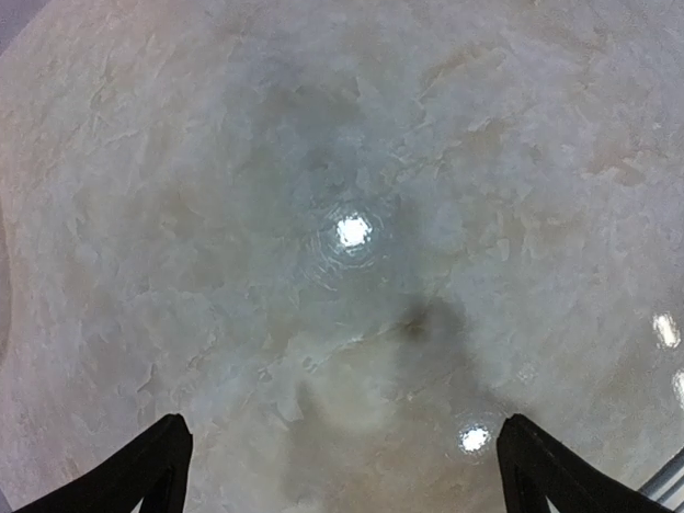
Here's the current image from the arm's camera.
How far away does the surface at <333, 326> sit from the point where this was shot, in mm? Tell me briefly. Depth: 209 mm.
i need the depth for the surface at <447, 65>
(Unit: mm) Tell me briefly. The camera is 210 mm from the surface at <447, 65>.
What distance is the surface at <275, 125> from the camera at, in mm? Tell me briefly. I'd say 221 mm.
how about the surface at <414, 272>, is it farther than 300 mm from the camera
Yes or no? No
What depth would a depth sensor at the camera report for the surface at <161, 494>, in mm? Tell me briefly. 78 mm, roughly.
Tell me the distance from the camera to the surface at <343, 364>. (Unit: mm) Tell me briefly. Depth: 207 mm.
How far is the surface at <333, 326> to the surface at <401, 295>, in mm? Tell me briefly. approx 42 mm
